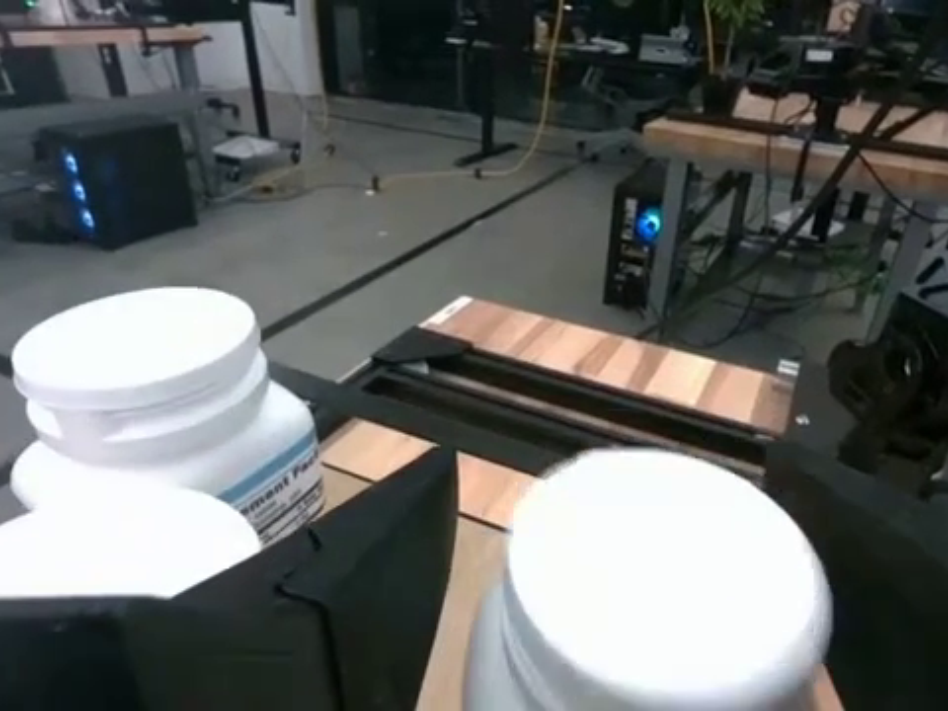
distance, fingertips to the white bottle at 656,609 (cm) = 4
